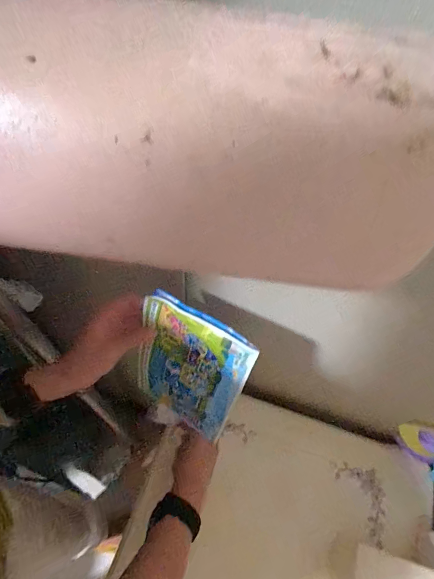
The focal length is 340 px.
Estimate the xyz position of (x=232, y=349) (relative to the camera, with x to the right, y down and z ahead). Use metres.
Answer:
(0.016, 0.064, 0.362)

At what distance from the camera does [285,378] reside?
584 millimetres

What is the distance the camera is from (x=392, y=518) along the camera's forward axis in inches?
21.97

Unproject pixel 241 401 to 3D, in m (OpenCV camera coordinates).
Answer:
(0.046, 0.209, 0.629)

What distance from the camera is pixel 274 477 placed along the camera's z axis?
1.946 feet

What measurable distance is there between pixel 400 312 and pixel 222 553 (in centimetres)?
46.3

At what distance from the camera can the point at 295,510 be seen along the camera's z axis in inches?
22.21

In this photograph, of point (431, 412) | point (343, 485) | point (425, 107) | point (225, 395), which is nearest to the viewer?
point (425, 107)

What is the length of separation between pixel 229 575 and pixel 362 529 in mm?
221

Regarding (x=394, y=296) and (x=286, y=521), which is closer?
(x=394, y=296)

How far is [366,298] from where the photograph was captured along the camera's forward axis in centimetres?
44.5

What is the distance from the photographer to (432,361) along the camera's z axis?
0.465 meters

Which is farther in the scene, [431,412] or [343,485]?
[343,485]

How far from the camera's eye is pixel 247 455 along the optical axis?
0.608m

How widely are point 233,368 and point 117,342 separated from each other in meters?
0.142

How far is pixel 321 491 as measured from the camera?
0.575 metres

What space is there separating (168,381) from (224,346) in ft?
0.393

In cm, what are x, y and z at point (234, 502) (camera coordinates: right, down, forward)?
(3.1, 36.6, 57.7)

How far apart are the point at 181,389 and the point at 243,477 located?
0.273 meters

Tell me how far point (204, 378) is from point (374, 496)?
40.1cm

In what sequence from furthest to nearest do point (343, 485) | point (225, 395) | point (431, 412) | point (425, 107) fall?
point (343, 485) → point (431, 412) → point (225, 395) → point (425, 107)

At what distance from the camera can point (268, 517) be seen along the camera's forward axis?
56.3cm
